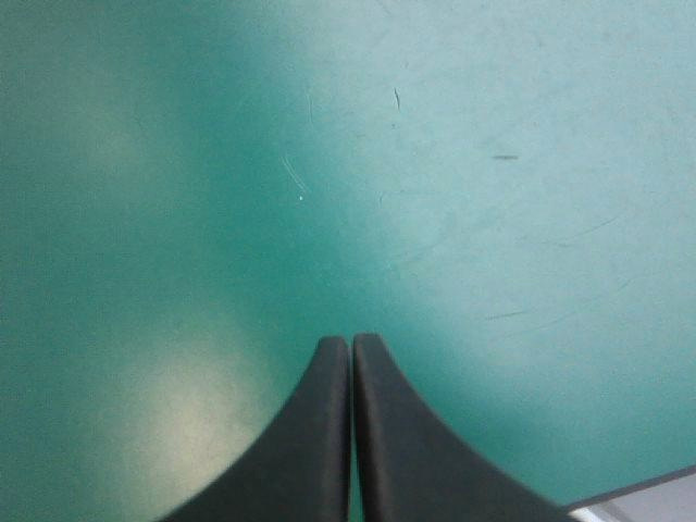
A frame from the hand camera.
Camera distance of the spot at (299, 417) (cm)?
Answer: 8.3 centimetres
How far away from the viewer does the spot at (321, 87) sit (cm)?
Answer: 23.6 centimetres
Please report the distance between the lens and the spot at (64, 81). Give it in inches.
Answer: 9.9 inches
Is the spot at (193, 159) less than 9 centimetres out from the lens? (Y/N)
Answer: N
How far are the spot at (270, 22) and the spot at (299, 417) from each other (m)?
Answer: 0.205 metres
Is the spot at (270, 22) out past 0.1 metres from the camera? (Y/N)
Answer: Y
